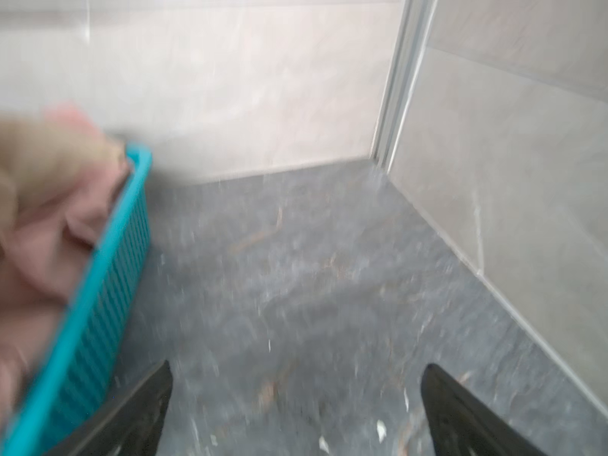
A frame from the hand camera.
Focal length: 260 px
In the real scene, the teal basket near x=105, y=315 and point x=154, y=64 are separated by 29.9cm, point to point.
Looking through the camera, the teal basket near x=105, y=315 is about 20.6cm away.
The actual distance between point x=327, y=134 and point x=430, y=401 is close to 43.5cm.
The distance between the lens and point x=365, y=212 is 38.6cm.
